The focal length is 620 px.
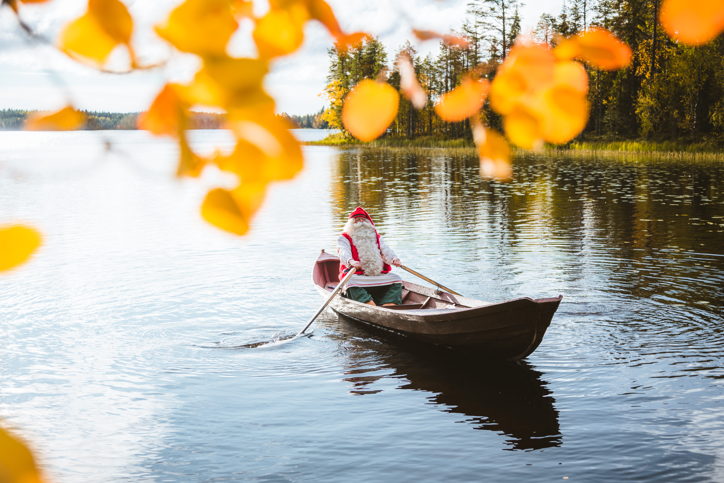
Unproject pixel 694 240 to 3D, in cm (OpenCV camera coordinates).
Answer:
(818, -3, 1526)

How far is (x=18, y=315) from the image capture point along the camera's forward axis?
11.0m

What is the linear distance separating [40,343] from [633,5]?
53537 millimetres

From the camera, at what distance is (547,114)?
1794 mm

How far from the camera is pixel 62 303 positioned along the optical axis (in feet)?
38.7

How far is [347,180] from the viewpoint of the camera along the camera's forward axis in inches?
1417

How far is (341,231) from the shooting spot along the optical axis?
63.5 feet

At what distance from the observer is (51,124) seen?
1414 millimetres

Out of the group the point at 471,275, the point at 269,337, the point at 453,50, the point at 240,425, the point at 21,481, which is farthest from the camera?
the point at 471,275

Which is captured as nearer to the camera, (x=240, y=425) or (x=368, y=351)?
(x=240, y=425)

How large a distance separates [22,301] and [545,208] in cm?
1703

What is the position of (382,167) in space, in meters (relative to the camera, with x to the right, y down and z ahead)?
(1.47, -5.35, 45.03)

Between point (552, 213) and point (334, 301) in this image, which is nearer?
point (334, 301)

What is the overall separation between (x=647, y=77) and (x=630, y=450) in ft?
154

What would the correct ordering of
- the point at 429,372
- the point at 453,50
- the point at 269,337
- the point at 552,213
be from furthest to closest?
the point at 552,213
the point at 269,337
the point at 429,372
the point at 453,50

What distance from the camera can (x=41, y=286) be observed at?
12961 millimetres

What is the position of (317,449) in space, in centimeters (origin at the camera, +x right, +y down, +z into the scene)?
(-44, 208, 622)

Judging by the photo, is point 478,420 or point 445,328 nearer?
point 478,420

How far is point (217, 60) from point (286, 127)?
183 mm

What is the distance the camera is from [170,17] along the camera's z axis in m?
1.13

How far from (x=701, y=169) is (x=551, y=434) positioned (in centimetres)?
3188

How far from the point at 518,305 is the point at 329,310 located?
463 cm

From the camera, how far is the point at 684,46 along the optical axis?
42.5 meters
